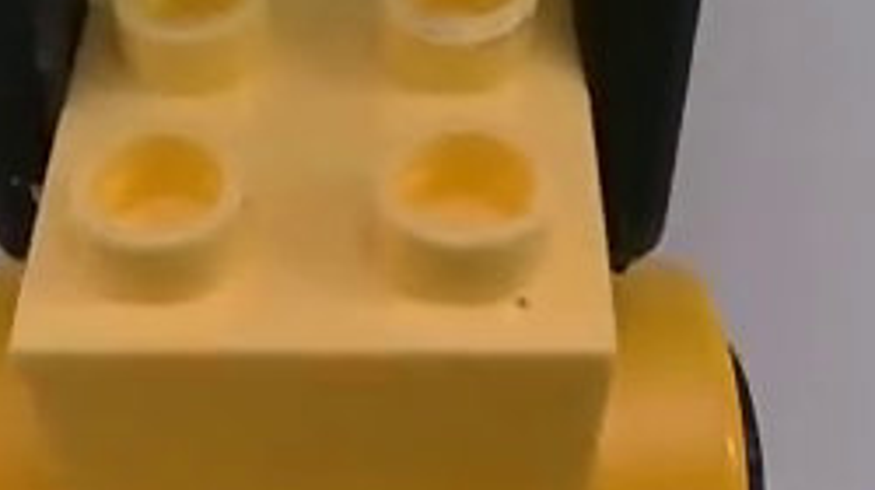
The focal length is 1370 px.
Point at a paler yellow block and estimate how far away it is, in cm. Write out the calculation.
Position in the image: (323, 435)
Opposite edges: (33, 234), (603, 234)
Span in the image = 603 - 33 = 570 px
Physical span ≈ 3.1 cm
Distance from the camera = focal length * physical span / span in the image = 1370 * 3.1 / 570 = 7.5 cm
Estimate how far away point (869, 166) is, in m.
0.156
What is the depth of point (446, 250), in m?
0.071
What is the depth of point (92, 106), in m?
0.082
